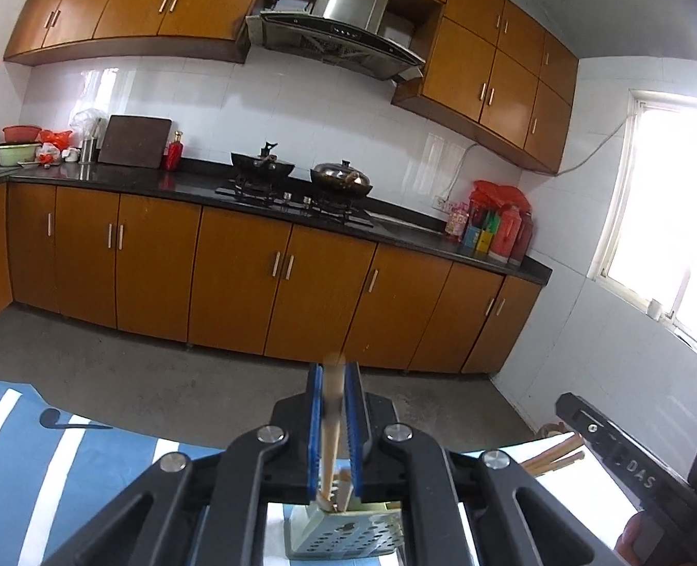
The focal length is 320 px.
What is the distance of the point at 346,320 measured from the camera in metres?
1.515

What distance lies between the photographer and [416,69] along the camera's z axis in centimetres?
129.9

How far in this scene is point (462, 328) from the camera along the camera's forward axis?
1.710 m

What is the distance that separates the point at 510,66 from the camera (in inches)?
53.37

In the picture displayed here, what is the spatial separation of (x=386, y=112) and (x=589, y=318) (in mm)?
1681

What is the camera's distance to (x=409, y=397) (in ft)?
5.306

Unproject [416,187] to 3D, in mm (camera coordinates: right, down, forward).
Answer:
(439, -614, 1933)

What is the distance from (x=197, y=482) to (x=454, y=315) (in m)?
1.720

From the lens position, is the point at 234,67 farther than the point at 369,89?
No

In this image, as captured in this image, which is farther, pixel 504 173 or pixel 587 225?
pixel 504 173

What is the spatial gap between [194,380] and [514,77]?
2370 millimetres

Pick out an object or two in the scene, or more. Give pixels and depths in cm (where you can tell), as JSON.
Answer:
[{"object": "pale green perforated utensil holder", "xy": [345, 539], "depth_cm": 22.2}, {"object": "striped cloth", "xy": [25, 475]}, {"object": "wooden chopstick", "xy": [332, 433], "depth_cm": 10.9}]

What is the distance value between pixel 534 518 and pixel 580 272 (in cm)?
196.2

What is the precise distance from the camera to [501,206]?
1812 millimetres

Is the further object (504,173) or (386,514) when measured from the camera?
(504,173)

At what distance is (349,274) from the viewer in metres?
1.418

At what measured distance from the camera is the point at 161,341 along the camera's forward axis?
1.395 metres

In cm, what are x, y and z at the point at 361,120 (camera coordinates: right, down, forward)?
(8.3, -96.2, 169.5)
